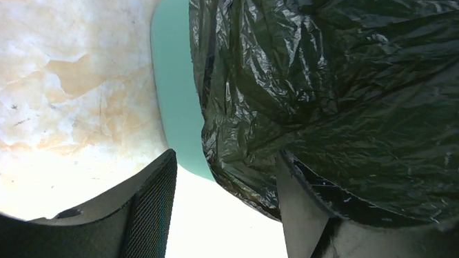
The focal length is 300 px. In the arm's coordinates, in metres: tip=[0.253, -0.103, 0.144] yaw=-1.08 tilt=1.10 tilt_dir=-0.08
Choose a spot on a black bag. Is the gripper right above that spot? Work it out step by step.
Black bag: at (352, 45)
Where the gripper would land: (107, 139)
Offset right in the image ≈ 0.014 m
Offset up in the image ≈ 0.049 m
Image right, in the arm's axes = (cos(yaw), sin(yaw)) = (cos(-1.08), sin(-1.08)) = (0.471, -0.882)
Image up, in the arm's axes = (-sin(yaw), cos(yaw)) = (0.882, 0.471)
Move = offset right × image right + offset up × image up = 0.014 × (0.471, -0.882) + 0.049 × (0.882, 0.471) = (0.050, 0.011) m
Target = tip + move = (0.253, -0.103) + (0.050, 0.011) = (0.303, -0.092) m
Length of the move = √(0.050² + 0.011²) = 0.051 m
Lined up (within 0.02 m)? 0.051 ≥ 0.02, so no
